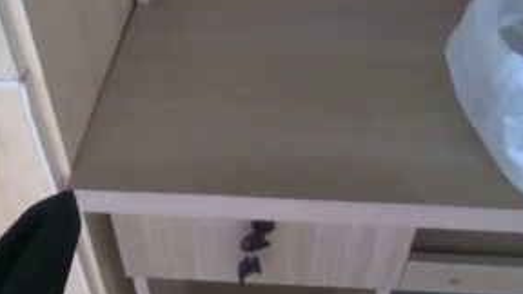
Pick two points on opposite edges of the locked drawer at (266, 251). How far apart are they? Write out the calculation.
Actual size: about 27.1 cm
Endpoints: (121, 245), (406, 258)
Apparent size = sqrt((406 - 121)^2 + (258 - 245)^2) = 285 px
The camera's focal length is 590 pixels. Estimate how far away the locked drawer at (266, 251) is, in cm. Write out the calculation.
Distance from the camera = focal length * actual size / apparent size = 590 * 27.1 / 285 = 56.1 cm
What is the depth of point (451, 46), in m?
0.54
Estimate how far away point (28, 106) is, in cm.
43.2
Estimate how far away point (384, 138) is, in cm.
54.2
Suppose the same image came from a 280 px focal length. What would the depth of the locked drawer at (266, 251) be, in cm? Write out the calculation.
Distance from the camera = focal length * actual size / apparent size = 280 * 27.1 / 285 = 26.6 cm
